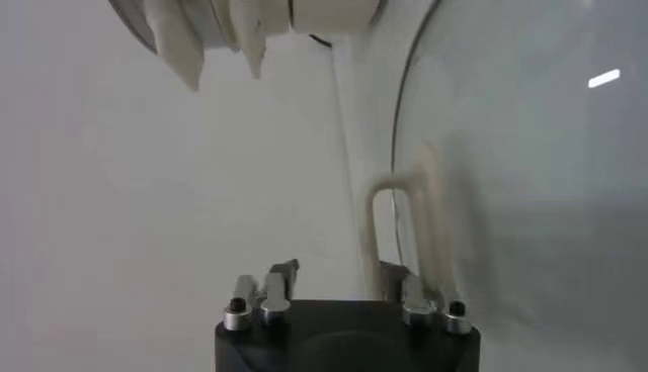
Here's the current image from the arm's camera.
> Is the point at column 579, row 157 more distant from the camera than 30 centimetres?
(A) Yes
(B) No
(B)
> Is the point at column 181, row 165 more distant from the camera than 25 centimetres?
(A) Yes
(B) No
(A)
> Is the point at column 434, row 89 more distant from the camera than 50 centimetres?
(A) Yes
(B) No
(B)
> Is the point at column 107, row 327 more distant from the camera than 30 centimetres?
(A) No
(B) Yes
(B)
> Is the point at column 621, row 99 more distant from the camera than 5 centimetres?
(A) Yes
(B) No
(A)
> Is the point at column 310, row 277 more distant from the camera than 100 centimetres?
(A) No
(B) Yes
(A)
